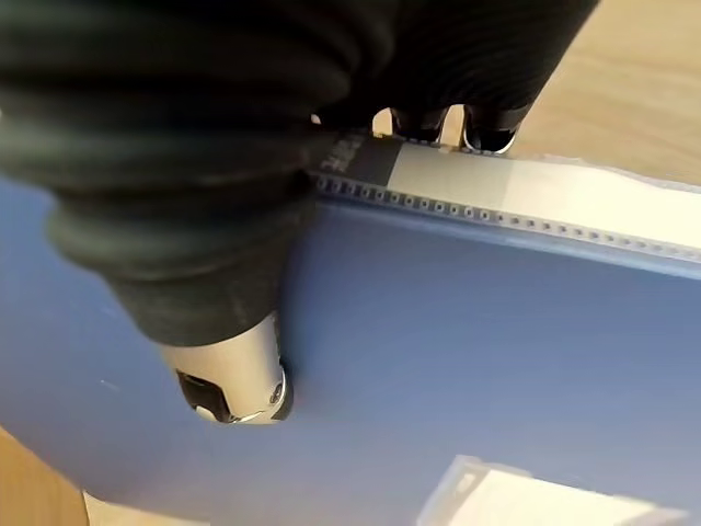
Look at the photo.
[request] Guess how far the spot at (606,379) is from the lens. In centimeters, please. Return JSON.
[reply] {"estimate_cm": 10.8}
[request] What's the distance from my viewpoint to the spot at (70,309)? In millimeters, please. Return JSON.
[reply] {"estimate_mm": 129}
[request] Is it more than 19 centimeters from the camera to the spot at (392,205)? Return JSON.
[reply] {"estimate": false}
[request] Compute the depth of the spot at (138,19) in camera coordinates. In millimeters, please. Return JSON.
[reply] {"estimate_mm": 42}
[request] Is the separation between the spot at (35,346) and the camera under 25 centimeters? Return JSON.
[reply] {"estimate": true}
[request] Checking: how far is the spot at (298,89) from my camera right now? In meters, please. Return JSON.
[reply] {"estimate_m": 0.057}
